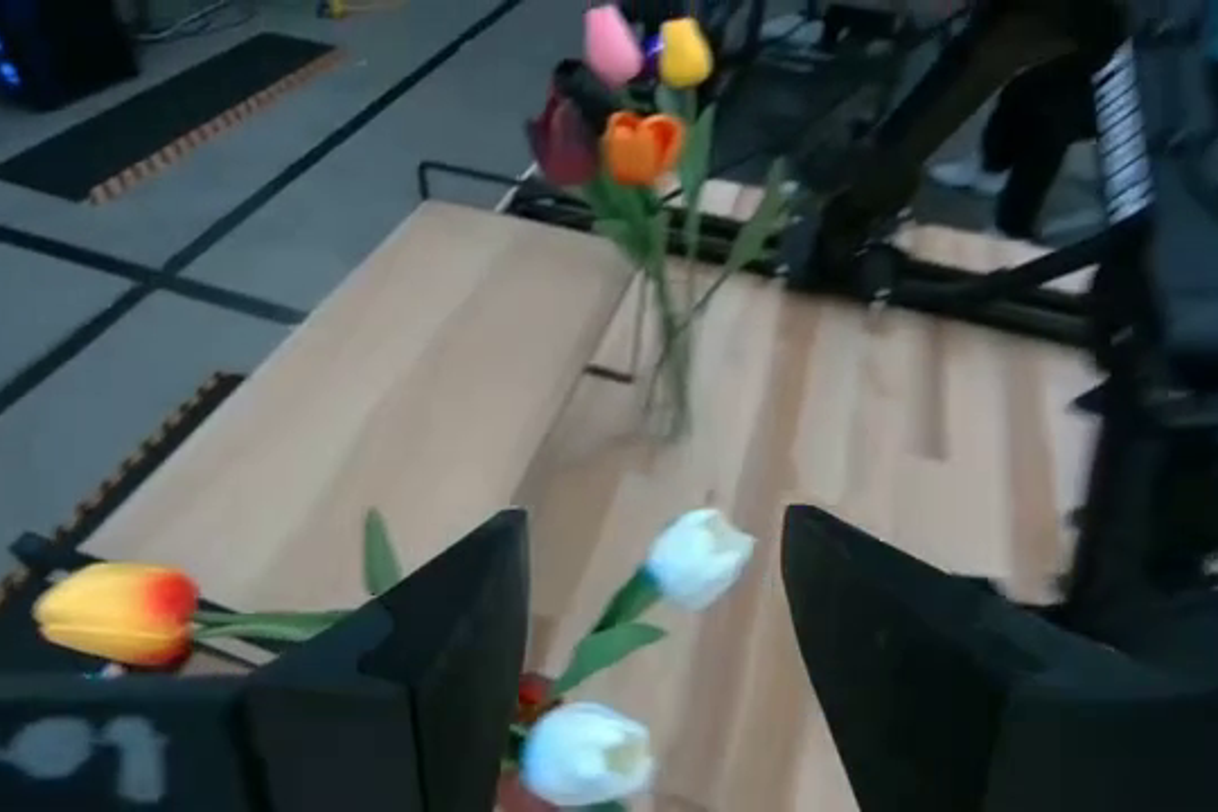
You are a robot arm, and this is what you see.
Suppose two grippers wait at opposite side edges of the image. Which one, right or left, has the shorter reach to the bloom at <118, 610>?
Left

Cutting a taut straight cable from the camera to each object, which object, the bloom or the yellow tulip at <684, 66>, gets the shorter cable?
The bloom

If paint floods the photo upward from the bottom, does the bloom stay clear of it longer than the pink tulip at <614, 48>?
No

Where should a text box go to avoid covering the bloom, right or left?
Right

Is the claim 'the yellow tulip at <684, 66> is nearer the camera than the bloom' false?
Yes

